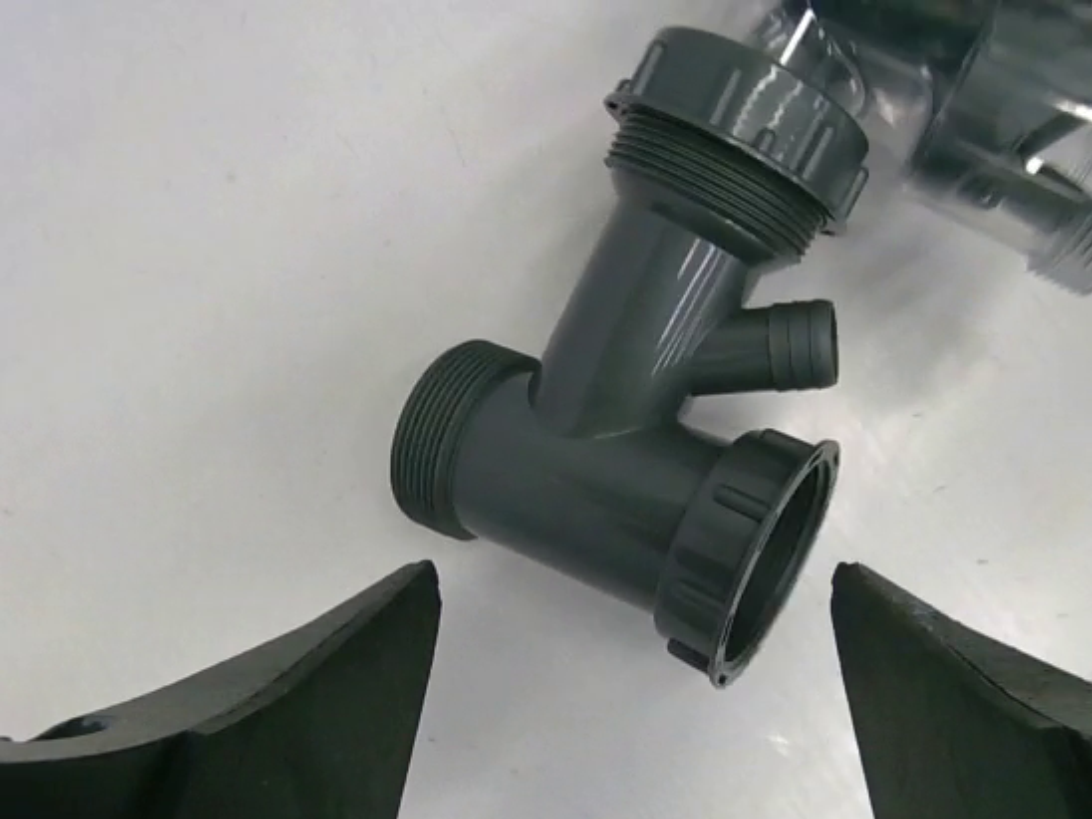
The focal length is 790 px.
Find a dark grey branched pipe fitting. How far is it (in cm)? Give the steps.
Location: (564, 459)
Endpoints: (559, 569), (820, 89)
Span in the image = √((820 - 559)² + (569 - 89)²) = 546 px
Actual span ≈ 12.5 cm
Distance = focal length × actual span / span in the image = 790 × 12.5 / 546 = 18.1 cm
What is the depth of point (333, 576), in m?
0.258
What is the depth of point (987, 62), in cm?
16.8
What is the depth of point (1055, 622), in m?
0.254
